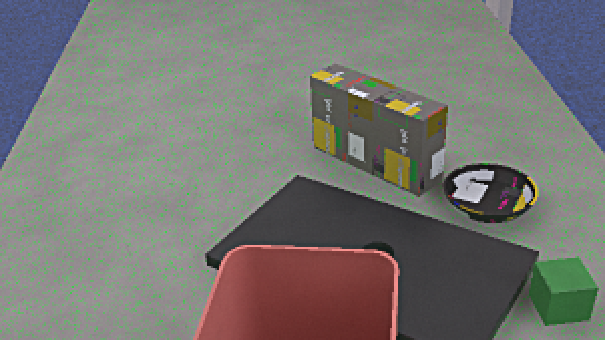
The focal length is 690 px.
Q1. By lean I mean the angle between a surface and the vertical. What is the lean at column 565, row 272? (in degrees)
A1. 90 deg

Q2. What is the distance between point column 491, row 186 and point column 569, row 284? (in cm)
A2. 15.4 cm

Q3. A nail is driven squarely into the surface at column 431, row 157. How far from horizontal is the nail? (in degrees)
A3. 0 deg

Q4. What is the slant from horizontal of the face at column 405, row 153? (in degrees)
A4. 90 deg

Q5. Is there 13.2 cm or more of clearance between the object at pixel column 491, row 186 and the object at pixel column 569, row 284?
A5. nope

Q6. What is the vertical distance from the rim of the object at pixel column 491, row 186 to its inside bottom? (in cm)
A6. 1.1 cm

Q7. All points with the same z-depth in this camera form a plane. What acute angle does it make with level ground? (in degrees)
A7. 57 deg

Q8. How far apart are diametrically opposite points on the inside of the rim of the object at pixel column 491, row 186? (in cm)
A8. 6.9 cm

